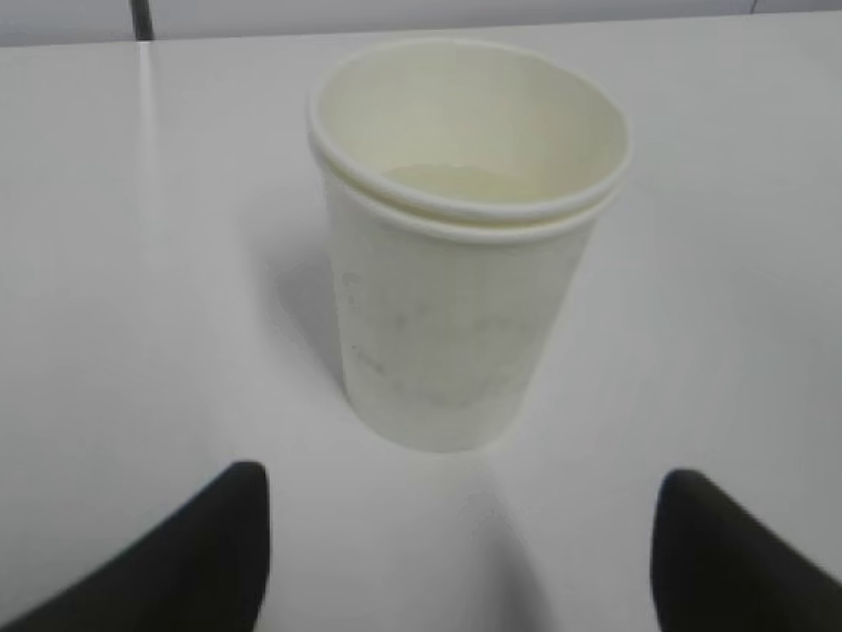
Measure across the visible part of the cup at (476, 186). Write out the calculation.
Physical span ≈ 9.8 cm
Edge pixels: (455, 39), (511, 420)
Span in the image = √((511 − 455)² + (420 − 39)²) = 385 px
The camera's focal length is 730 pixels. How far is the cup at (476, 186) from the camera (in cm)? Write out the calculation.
Distance = focal length × physical span ÷ span in the image = 730 × 9.8 ÷ 385 = 18.6 cm
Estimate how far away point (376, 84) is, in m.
0.175
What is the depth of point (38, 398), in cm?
19.0
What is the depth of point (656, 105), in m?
0.368
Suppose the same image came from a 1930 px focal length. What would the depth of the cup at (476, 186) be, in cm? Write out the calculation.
Distance = focal length × physical span ÷ span in the image = 1930 × 9.8 ÷ 385 = 49.1 cm
